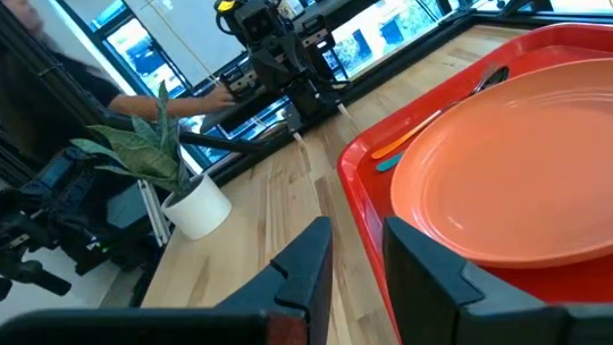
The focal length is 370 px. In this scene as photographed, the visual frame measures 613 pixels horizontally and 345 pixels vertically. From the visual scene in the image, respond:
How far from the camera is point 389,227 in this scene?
9.6cm

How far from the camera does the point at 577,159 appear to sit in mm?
299

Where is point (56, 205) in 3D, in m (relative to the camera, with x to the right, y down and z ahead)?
(-0.527, 0.070, 0.801)

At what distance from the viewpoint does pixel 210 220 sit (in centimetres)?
64.1

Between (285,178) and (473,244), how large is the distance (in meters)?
0.388

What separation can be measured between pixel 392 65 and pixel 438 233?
0.518 m

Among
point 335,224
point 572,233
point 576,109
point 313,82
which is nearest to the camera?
point 572,233

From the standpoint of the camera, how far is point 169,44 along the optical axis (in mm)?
2967

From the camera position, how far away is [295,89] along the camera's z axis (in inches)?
28.64

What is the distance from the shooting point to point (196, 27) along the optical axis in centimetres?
292.5

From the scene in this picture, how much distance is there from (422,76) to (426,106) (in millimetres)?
149

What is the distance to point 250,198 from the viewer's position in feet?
2.167

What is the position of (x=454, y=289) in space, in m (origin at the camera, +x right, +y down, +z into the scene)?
(0.026, 0.021, 0.063)

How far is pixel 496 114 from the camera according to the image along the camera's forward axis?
394 millimetres

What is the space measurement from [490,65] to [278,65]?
0.305 meters

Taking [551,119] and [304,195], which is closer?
[551,119]

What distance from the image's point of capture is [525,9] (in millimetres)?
586

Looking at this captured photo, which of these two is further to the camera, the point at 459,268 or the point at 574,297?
the point at 574,297

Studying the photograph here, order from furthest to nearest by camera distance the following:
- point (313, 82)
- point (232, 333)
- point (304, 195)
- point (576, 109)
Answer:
point (313, 82), point (304, 195), point (576, 109), point (232, 333)

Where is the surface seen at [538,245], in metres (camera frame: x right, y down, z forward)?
(0.172, 0.054, 0.262)

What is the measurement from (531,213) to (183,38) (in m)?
3.108

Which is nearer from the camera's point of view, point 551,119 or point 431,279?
point 431,279

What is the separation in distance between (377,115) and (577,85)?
31.9cm
